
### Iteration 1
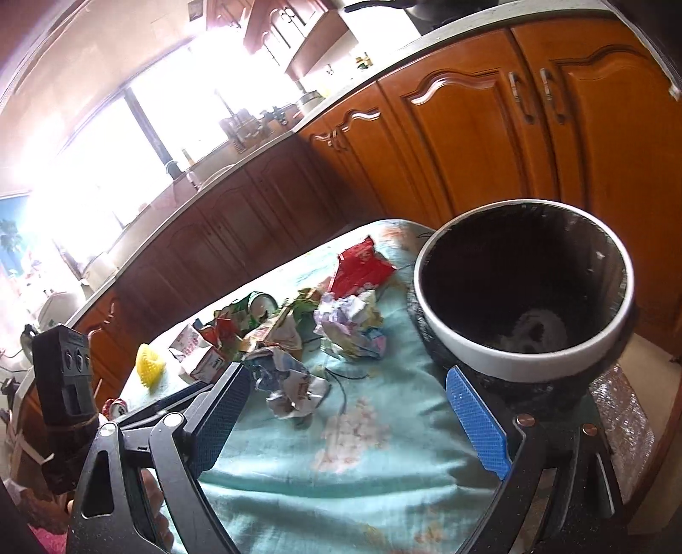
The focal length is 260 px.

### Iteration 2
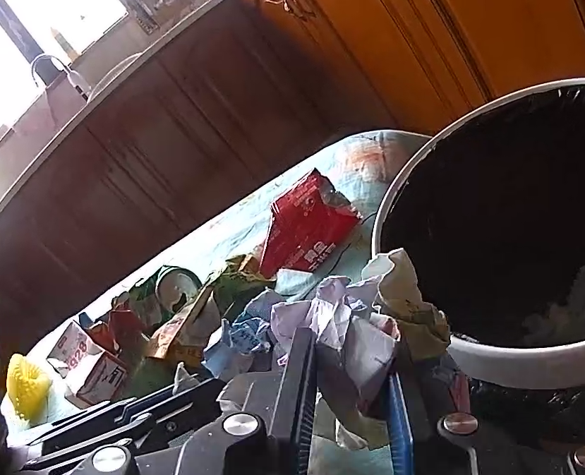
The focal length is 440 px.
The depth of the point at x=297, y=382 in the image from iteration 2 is ninety-five millimetres.
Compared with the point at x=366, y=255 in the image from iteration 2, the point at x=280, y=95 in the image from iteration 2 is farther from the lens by one thousand three hundred three millimetres.
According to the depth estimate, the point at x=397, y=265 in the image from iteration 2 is one hundred twenty-nine millimetres from the camera.
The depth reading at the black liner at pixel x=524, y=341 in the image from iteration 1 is two hundred sixty-one millimetres.
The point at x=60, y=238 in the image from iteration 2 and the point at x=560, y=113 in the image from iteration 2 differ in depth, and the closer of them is the point at x=560, y=113 in the image from iteration 2.
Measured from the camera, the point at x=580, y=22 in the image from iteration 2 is four hundred forty-six millimetres away.
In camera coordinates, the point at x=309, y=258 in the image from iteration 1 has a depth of four hundred sixty-eight millimetres.
